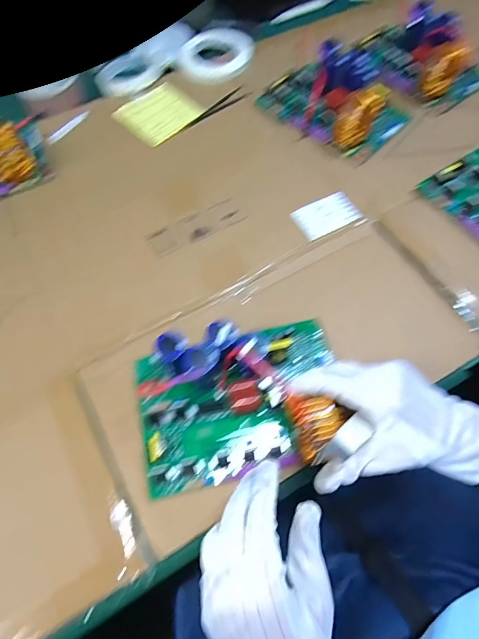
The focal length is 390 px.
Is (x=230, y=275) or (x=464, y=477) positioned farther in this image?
(x=230, y=275)

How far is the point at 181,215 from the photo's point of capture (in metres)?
0.500

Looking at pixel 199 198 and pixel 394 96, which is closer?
pixel 199 198

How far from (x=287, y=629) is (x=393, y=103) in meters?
0.655

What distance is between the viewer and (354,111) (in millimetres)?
499

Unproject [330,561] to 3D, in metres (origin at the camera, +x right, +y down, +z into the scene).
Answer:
(0.096, 0.257, 0.414)

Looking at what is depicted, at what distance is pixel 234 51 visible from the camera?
0.640 m

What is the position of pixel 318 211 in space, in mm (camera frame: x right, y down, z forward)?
(101, -139, 501)

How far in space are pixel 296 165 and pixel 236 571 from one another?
48.1 centimetres

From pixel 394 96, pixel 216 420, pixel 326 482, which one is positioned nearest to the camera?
pixel 326 482

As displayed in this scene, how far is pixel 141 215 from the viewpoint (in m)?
0.503

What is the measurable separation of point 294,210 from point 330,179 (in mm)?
77

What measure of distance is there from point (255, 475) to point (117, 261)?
0.303 m

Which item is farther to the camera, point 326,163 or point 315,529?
point 326,163

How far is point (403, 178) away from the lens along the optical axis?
52.2 centimetres

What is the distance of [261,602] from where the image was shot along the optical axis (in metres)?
0.245

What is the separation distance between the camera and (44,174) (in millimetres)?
532

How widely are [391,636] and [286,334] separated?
0.276 meters

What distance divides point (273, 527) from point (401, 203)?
1.384 ft

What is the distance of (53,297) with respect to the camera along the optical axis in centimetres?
45.3

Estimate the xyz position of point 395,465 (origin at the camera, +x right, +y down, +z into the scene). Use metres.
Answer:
(0.126, 0.117, 0.314)

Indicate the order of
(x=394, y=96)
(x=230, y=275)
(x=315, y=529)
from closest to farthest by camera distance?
1. (x=315, y=529)
2. (x=230, y=275)
3. (x=394, y=96)

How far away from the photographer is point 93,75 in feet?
2.076
